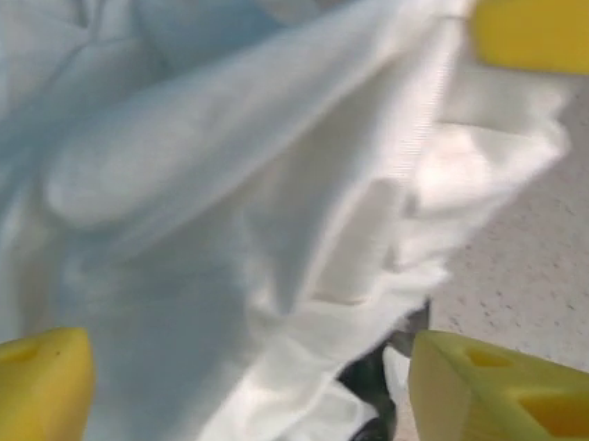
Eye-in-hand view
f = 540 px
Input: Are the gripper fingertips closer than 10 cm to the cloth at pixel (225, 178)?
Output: yep
